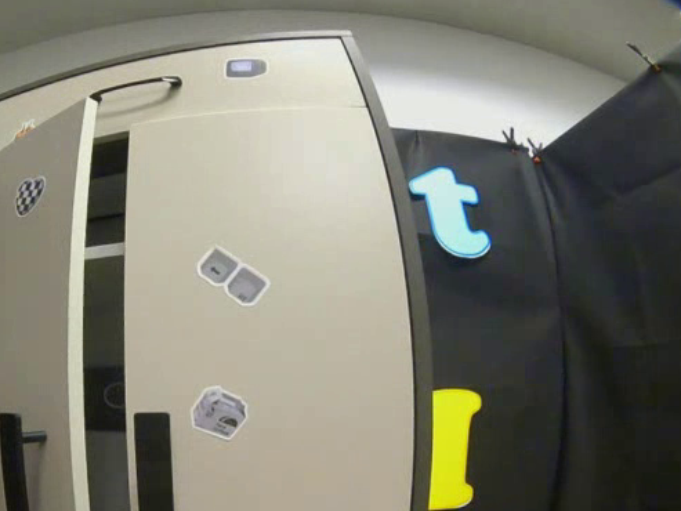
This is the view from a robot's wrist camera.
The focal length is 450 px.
Looking through the camera, point x=184, y=397 is about 12.4 inches away.
As the crow flies, point x=297, y=207 to point x=166, y=421 is 9.3 inches.
Seen from the camera, of point x=445, y=383 and point x=155, y=348 the further one is point x=445, y=383.
Taking depth into account, point x=184, y=397 and point x=156, y=86 are 16.7 inches apart.
Comparing point x=228, y=468 and point x=156, y=86, the smaller distance from the camera belongs to point x=228, y=468.
The depth gap between point x=166, y=421 and the farther point x=297, y=207 is 4.4 inches.
